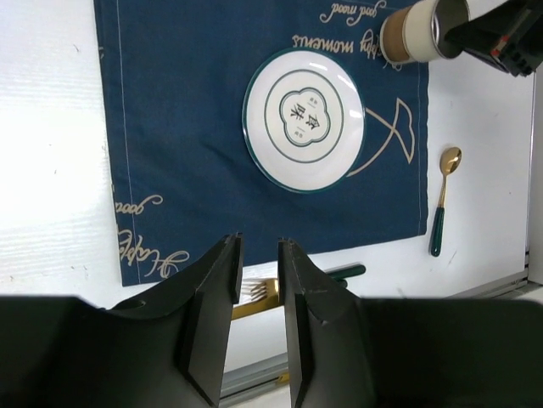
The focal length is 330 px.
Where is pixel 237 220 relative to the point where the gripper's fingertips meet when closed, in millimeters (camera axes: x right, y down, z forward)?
(-36, 0, 257)

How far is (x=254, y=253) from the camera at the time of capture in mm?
422

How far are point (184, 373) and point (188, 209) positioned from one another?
32.4 centimetres

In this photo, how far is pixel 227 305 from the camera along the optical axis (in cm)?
12.5

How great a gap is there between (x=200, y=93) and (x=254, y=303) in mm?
266

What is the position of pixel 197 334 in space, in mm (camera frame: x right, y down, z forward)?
(-17, 29, 77)

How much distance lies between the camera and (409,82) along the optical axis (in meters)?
0.502

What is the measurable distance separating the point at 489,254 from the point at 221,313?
2.255 feet

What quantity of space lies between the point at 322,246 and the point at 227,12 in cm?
31.4

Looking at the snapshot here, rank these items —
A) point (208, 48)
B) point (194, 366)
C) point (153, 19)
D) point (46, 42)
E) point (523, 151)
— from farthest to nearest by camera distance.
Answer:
point (523, 151) → point (208, 48) → point (153, 19) → point (46, 42) → point (194, 366)

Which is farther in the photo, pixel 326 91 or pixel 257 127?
pixel 326 91

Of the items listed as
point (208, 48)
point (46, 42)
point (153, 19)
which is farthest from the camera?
point (208, 48)

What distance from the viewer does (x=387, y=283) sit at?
1.743 ft

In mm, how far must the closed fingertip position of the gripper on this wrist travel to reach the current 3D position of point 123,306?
82

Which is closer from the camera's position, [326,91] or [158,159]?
[158,159]

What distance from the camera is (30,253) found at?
0.323 metres

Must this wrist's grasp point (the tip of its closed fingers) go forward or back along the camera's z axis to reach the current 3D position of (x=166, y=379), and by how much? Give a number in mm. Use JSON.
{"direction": "back", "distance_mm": 86}

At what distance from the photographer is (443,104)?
0.539 meters

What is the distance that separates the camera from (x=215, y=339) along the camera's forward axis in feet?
0.331

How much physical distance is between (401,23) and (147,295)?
46.9cm

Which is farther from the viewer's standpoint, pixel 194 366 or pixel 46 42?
pixel 46 42

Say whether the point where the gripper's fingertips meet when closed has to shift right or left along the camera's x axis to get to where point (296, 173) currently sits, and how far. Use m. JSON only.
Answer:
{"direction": "right", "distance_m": 0.038}

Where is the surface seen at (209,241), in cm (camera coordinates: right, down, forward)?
(-7.3, 4.1, 39.6)

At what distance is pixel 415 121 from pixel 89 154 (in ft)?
1.484

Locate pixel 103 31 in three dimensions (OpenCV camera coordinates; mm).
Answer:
(-167, -174, 327)

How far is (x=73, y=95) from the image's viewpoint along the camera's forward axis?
32.4 cm

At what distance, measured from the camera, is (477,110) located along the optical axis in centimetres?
57.7
